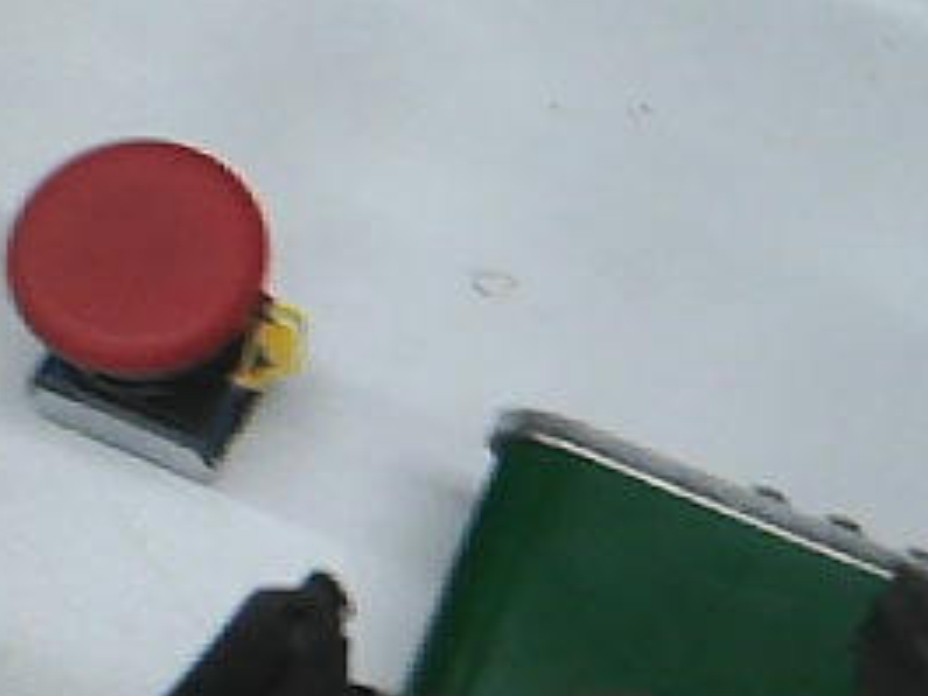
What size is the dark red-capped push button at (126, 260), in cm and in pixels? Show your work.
Actual size ≈ 3.8 cm
Endpoints: (8, 260), (267, 260)
Size in pixels = 267 - 8 = 259 px
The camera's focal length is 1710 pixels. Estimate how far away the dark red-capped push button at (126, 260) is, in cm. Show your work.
Depth = focal length · actual size / size in pixels = 1710 · 3.8 / 259 = 25.1 cm
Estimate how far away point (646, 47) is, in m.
0.376
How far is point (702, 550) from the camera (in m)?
0.268
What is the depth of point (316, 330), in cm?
34.0
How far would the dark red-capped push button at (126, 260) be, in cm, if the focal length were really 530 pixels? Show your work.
Depth = focal length · actual size / size in pixels = 530 · 3.8 / 259 = 7.8 cm
